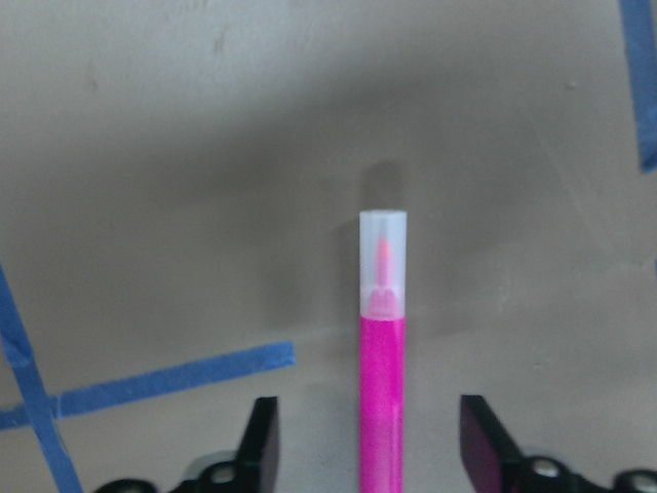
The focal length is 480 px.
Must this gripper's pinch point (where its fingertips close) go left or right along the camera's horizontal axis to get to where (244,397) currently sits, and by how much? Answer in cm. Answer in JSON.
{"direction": "left", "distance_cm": 4.5}

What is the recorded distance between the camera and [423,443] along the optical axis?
0.598 feet

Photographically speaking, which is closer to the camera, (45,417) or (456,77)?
(456,77)

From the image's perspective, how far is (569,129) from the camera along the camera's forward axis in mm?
162

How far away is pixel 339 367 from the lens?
17.8 cm

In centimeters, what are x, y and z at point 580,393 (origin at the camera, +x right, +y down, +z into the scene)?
(9.3, 5.4, 17.7)

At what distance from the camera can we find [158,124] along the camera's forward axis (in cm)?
16.5

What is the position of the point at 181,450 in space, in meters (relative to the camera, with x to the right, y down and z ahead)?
(-0.058, 0.079, 0.185)

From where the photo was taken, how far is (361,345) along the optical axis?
174 millimetres

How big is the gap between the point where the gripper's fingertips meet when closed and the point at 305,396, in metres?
0.03

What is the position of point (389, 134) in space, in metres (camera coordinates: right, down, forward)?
(0.020, -0.039, 0.164)

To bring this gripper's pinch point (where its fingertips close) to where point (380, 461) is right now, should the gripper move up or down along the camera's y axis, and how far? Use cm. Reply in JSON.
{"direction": "down", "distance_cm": 2.2}

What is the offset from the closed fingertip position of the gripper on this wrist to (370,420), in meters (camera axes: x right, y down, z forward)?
(0.002, 0.006, 0.016)

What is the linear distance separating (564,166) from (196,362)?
0.15 m

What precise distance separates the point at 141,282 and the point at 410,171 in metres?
0.10

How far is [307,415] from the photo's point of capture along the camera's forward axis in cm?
18.1

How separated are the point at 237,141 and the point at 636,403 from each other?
175 mm

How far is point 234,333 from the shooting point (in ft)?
0.58

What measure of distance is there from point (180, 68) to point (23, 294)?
0.333ft

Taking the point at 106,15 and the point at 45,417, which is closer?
the point at 106,15

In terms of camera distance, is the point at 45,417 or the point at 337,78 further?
the point at 45,417

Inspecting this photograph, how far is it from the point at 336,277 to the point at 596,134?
0.335 feet

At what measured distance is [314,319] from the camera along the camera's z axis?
0.575 ft

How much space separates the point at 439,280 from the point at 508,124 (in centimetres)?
5.9

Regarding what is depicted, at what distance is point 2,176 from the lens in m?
0.17
